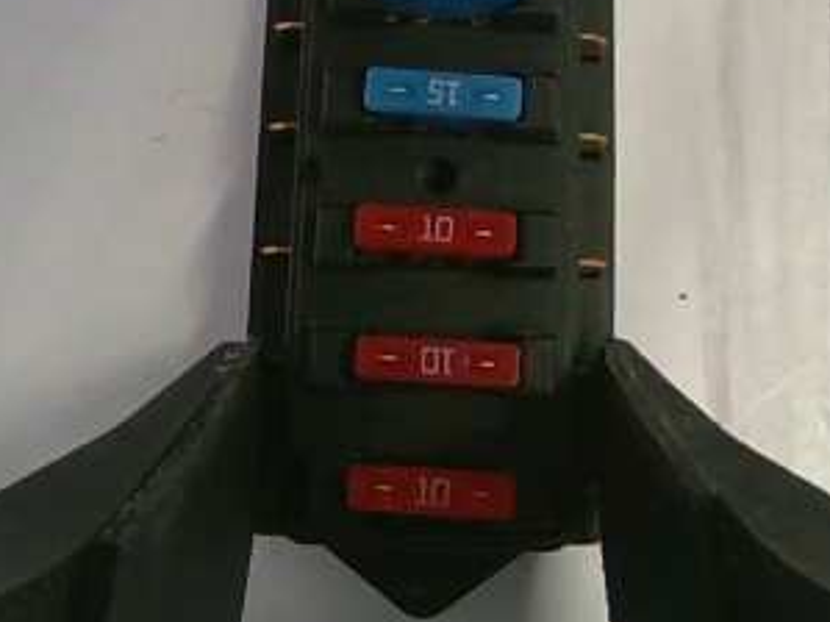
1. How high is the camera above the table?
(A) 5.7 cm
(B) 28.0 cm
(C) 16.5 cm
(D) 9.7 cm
C
